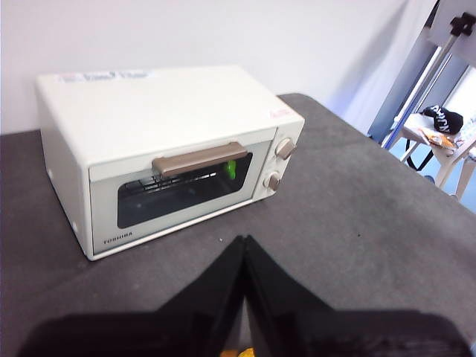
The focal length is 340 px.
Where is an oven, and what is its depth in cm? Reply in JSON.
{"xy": [172, 142], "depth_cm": 43.0}
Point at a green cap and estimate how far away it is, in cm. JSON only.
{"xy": [233, 169], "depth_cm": 55.8}
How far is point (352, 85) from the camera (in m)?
1.364
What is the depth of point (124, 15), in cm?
66.7
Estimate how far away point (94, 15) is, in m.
0.636
